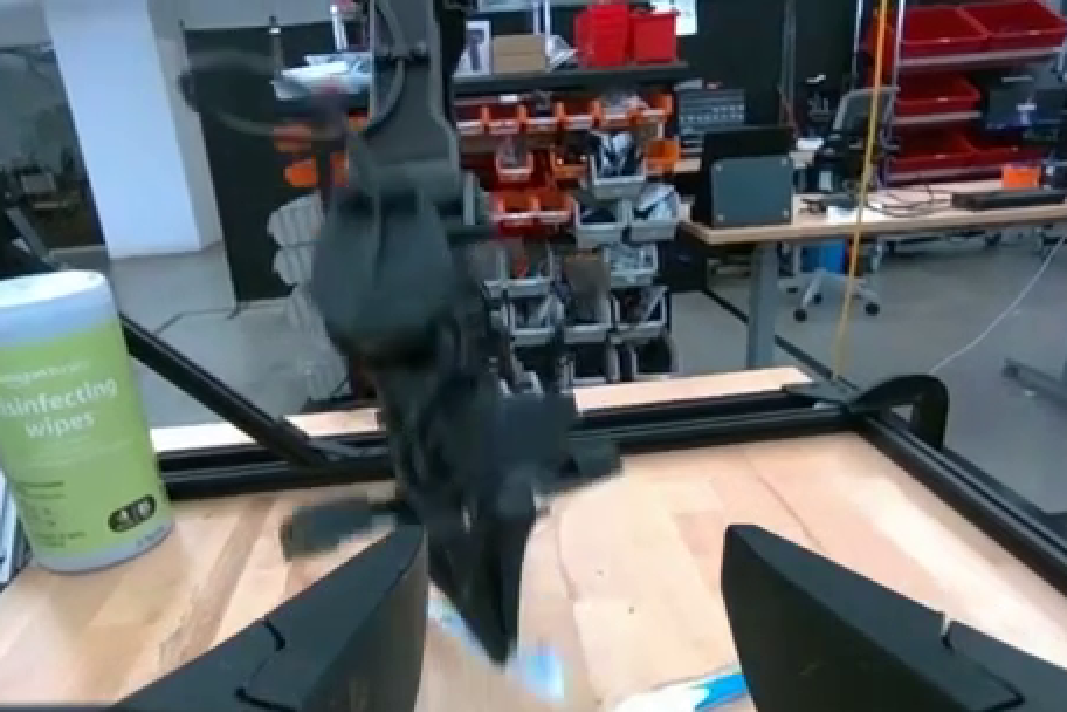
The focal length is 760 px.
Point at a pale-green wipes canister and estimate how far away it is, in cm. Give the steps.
Position in the image: (38, 336)
Opposite edges: (19, 279), (114, 564)
Size in the image = √((114 − 19)² + (564 − 279)²) = 300 px
True size ≈ 21.8 cm
Depth = focal length × true size ÷ size in the image = 760 × 21.8 ÷ 300 = 55.2 cm
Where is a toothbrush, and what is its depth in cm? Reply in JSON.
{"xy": [663, 706], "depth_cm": 40.3}
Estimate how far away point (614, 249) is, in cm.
220.8
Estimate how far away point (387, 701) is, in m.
0.08
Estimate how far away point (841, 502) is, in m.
0.58
